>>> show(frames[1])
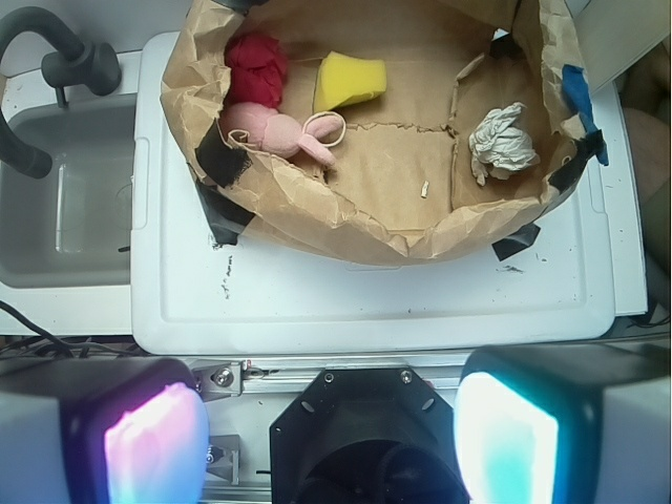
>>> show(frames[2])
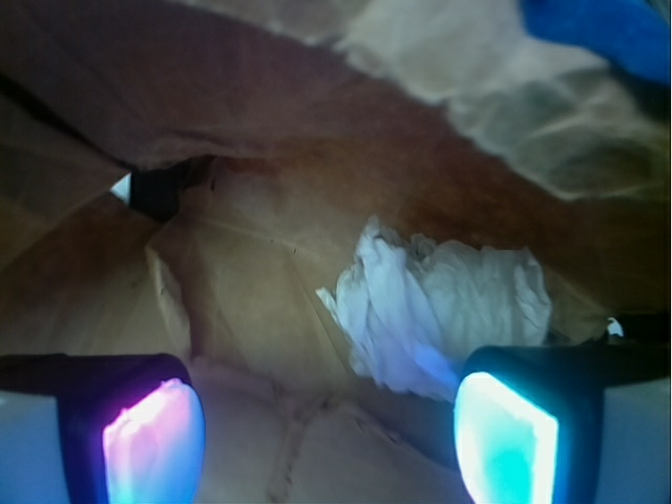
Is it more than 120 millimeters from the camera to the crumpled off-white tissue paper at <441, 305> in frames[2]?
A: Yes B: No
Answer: B
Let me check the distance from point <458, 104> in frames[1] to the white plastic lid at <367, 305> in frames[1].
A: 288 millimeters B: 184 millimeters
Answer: B
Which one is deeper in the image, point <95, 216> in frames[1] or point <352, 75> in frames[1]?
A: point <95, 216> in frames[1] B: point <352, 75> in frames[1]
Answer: A
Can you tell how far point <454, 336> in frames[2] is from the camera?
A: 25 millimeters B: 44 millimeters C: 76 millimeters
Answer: C
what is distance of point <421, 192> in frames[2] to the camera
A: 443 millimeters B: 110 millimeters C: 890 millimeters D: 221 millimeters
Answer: B
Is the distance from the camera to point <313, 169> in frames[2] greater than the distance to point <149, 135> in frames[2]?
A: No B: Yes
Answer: B
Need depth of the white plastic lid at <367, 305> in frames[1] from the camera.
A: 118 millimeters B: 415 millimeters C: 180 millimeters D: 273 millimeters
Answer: D
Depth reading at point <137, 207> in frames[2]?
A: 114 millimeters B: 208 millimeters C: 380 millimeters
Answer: A
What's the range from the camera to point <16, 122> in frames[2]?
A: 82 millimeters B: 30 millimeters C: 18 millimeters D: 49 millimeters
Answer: D
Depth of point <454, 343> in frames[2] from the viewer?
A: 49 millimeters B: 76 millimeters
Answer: B
